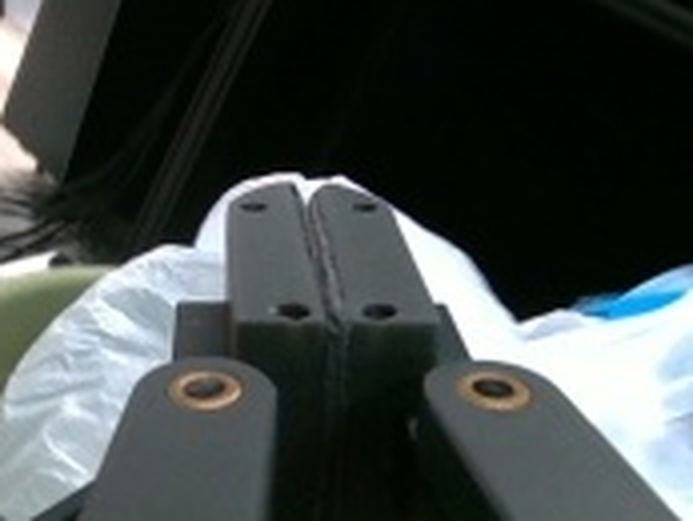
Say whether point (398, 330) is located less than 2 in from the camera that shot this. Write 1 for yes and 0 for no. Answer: 0
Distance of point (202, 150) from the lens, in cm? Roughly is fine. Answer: 162 cm.
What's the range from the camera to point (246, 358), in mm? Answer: About 88 mm.
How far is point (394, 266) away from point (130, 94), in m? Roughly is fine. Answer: It's about 1.84 m.
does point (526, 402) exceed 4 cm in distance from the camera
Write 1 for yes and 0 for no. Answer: 1
